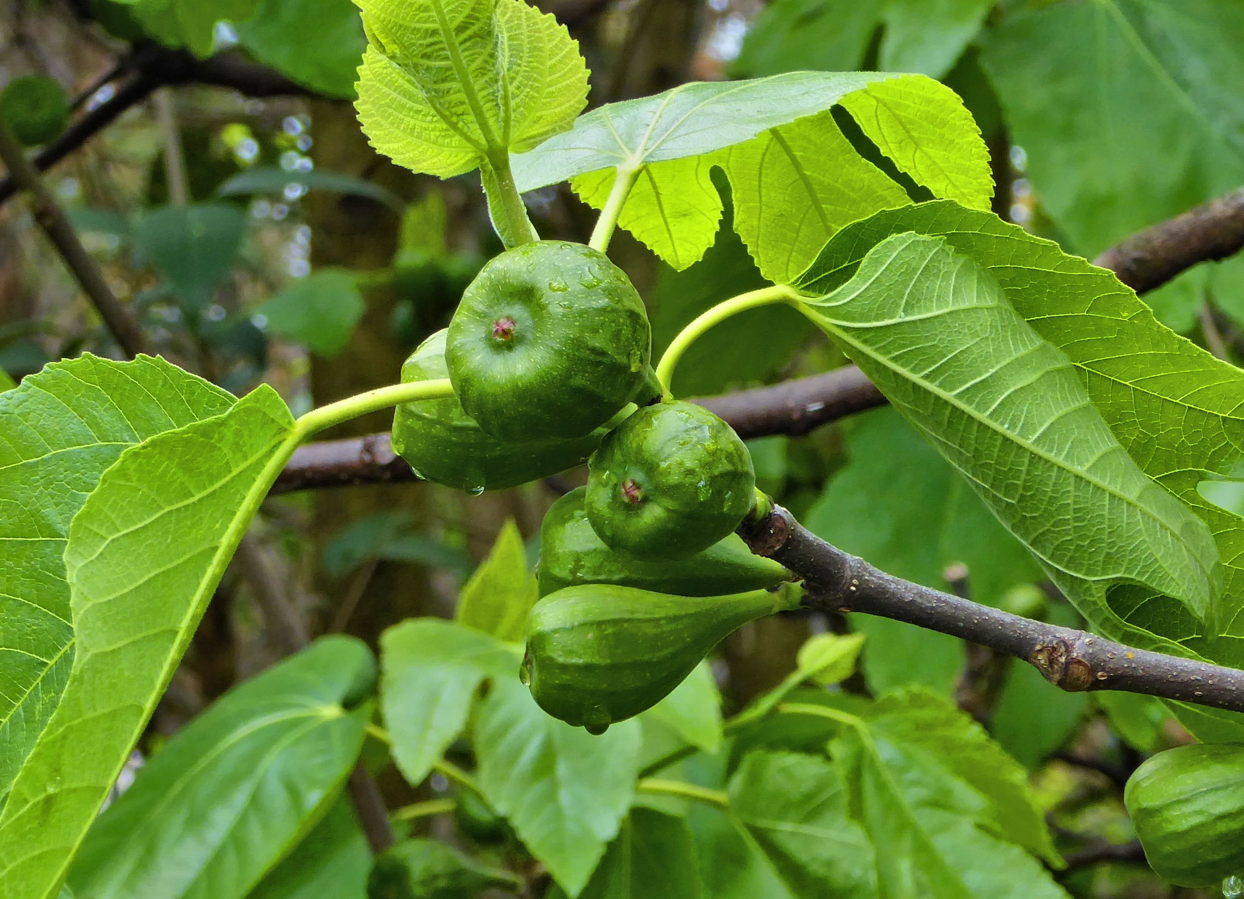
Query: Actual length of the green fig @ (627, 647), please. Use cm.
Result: Approx. 5 centimeters.
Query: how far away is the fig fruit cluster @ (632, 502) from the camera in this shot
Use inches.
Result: Approx. 12 inches.
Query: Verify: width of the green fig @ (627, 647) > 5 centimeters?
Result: No.
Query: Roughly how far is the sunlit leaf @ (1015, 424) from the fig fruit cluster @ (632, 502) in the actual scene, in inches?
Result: Approx. 3 inches.
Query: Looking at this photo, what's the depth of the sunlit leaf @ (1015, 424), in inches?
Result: Approx. 12 inches.
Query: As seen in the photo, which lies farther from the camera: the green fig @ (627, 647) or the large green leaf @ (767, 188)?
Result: The large green leaf.
